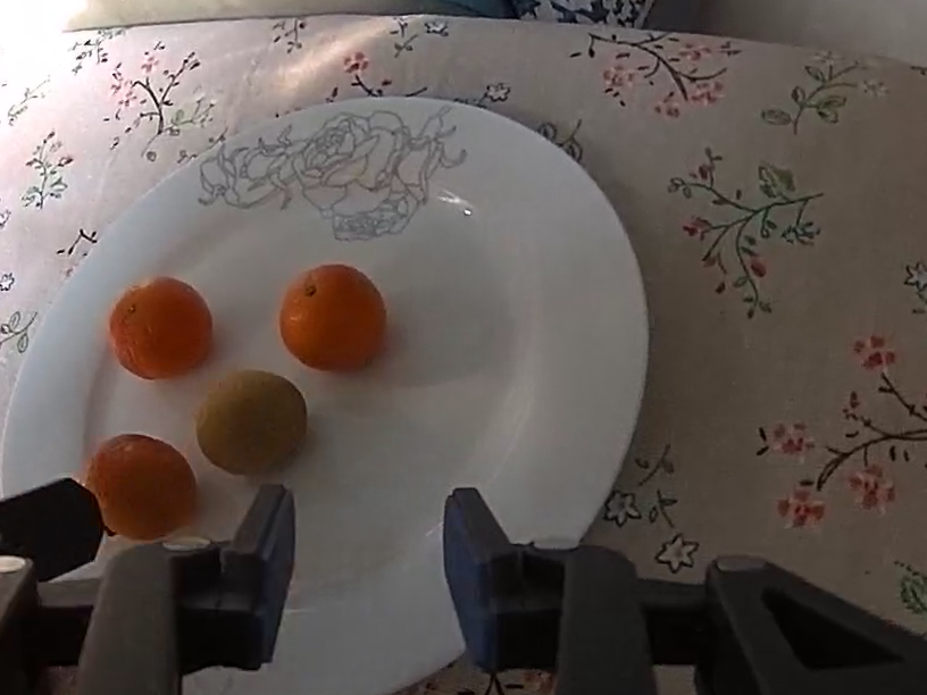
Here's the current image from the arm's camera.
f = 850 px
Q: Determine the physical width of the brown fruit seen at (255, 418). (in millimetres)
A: For the brown fruit seen at (255, 418), the width is 30 mm.
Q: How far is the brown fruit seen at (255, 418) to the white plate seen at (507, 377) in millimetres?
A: A string stretched from the brown fruit seen at (255, 418) to the white plate seen at (507, 377) would measure 67 mm.
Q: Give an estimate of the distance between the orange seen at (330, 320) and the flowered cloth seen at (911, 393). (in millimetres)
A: The distance from the orange seen at (330, 320) to the flowered cloth seen at (911, 393) is 153 mm.
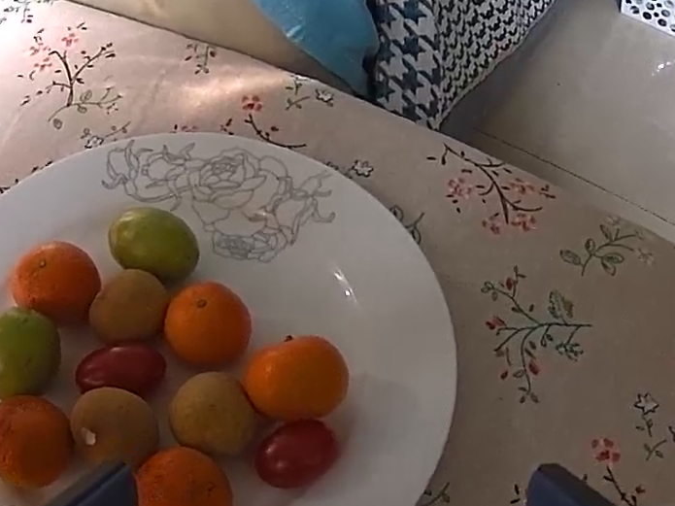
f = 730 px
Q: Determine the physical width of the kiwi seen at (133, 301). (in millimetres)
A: For the kiwi seen at (133, 301), the width is 27 mm.
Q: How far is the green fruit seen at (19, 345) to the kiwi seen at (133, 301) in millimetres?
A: A string stretched from the green fruit seen at (19, 345) to the kiwi seen at (133, 301) would measure 42 mm.
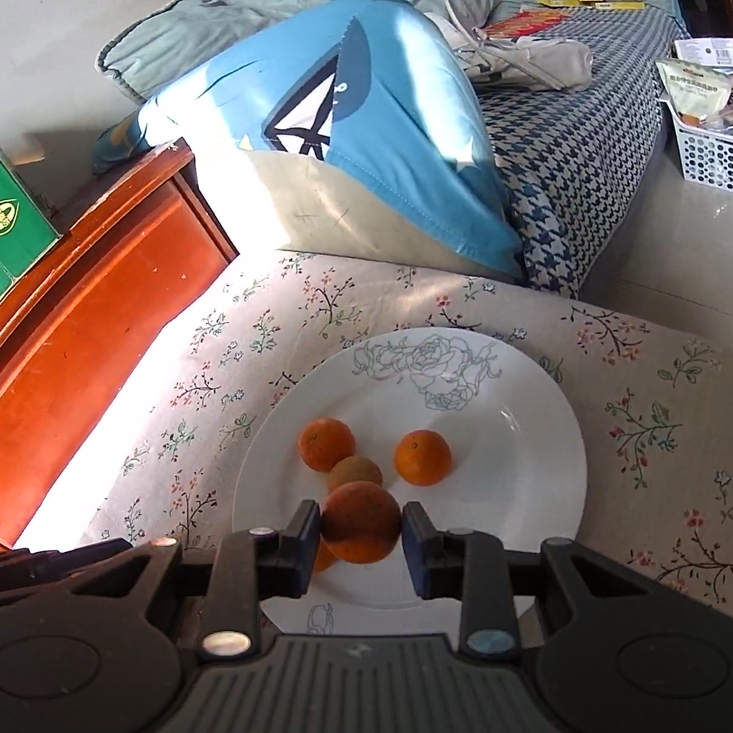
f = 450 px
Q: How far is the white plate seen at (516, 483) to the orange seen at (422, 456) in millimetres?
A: A string stretched from the white plate seen at (516, 483) to the orange seen at (422, 456) would measure 50 mm.
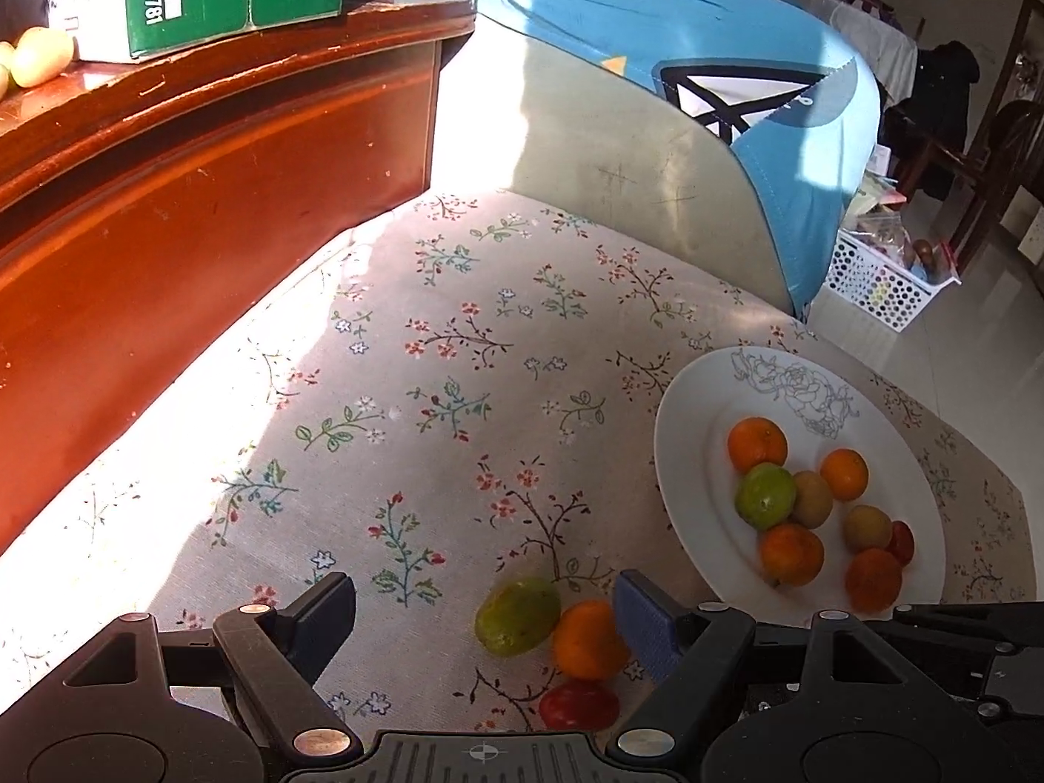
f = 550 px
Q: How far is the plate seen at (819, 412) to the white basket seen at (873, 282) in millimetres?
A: A string stretched from the plate seen at (819, 412) to the white basket seen at (873, 282) would measure 1006 mm.
